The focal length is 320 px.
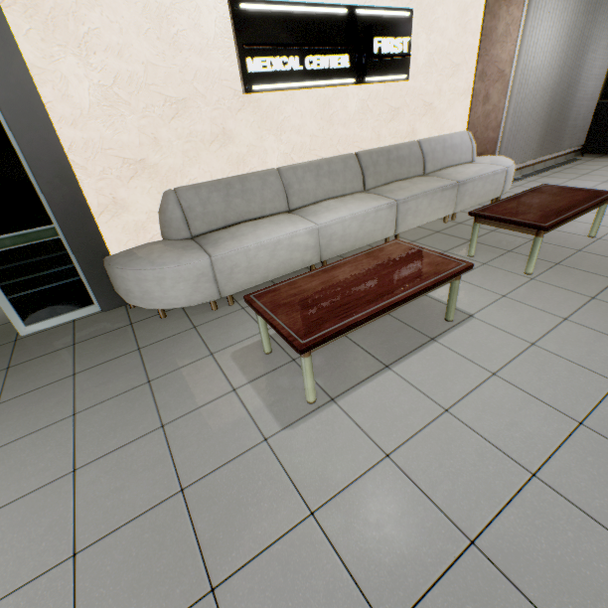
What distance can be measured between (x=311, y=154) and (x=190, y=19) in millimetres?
1771

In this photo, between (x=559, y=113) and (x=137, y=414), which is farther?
(x=559, y=113)

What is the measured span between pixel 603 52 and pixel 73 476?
10.9 meters

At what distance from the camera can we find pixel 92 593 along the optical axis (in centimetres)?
137

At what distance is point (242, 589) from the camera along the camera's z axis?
133 centimetres

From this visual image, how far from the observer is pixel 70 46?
2549 millimetres

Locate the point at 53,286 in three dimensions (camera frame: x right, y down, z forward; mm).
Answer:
(-2515, -179, 3205)

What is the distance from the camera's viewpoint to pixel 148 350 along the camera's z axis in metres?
2.80

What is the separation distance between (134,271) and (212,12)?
2.52 meters

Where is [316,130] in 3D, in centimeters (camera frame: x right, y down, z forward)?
(16, -218, 397)

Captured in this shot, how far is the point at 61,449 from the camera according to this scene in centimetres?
201

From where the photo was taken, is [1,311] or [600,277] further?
[1,311]

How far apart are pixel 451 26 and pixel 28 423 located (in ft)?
21.6

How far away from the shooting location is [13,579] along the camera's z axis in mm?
1443

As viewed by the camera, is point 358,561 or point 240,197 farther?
point 240,197

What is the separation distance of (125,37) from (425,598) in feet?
13.9

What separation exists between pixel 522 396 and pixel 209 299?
2642 mm

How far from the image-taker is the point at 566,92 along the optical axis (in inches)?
253

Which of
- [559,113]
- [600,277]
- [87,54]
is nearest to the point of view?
[87,54]

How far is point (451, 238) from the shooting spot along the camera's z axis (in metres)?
4.23

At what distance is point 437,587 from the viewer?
4.16ft

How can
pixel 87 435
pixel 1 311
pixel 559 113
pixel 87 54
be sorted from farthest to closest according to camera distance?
1. pixel 559 113
2. pixel 1 311
3. pixel 87 54
4. pixel 87 435

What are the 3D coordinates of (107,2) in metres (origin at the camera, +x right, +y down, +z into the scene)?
(-1.59, -2.45, 2.56)
